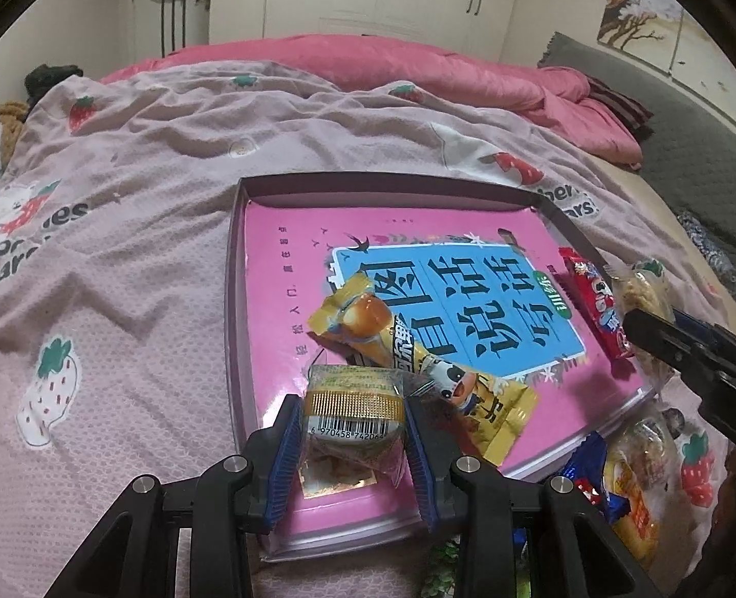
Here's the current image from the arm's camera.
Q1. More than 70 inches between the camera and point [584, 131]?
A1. No

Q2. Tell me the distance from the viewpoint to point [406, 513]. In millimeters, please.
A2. About 110 millimeters

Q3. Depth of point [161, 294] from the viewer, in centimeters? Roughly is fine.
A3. About 16 centimeters

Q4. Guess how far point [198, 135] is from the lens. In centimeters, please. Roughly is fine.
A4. About 26 centimeters

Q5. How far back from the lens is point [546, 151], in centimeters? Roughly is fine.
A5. About 45 centimeters

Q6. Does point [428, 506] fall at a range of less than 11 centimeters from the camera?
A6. Yes

